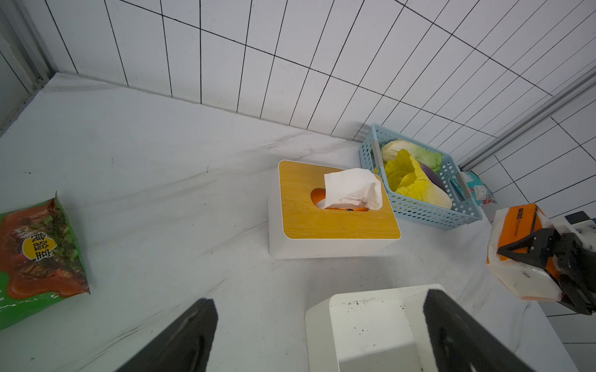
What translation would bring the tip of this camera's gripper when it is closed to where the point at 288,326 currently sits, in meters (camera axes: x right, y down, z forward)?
(-0.030, 0.141, 0.211)

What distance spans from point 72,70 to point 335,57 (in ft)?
1.66

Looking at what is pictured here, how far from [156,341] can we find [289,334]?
10.98 inches

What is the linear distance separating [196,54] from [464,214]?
66.3cm

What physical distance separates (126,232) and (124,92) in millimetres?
274

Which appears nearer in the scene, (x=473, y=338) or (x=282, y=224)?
(x=473, y=338)

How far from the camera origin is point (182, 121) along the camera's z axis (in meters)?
0.42

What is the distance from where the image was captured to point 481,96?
58.8cm

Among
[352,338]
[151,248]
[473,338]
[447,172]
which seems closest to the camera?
[473,338]

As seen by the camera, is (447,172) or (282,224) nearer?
(282,224)

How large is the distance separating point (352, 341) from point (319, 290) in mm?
85

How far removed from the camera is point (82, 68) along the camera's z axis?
1.285ft

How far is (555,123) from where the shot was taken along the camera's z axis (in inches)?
24.28

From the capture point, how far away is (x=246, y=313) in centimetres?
29.4

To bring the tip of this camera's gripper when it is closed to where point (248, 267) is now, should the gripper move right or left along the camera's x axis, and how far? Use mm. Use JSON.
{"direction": "left", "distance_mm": 93}

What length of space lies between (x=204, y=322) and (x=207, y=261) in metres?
0.25

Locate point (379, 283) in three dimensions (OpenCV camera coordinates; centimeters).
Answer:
(13.5, 17.3, 40.2)

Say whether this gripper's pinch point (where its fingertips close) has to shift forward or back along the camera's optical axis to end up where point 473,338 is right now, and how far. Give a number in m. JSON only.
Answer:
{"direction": "back", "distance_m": 0.030}

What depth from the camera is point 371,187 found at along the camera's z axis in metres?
0.32

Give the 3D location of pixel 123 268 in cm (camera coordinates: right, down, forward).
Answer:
(-23.6, 9.7, 26.6)

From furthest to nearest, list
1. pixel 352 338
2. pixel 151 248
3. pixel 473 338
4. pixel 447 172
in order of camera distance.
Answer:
1. pixel 447 172
2. pixel 352 338
3. pixel 151 248
4. pixel 473 338

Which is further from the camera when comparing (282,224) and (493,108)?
(493,108)

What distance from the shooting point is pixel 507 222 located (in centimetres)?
38.9

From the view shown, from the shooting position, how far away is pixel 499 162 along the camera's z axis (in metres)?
0.73

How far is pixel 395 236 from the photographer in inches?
13.83

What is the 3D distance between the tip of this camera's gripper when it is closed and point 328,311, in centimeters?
19.2

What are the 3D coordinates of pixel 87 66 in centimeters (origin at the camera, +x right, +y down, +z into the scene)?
(-41.2, -21.1, 39.0)
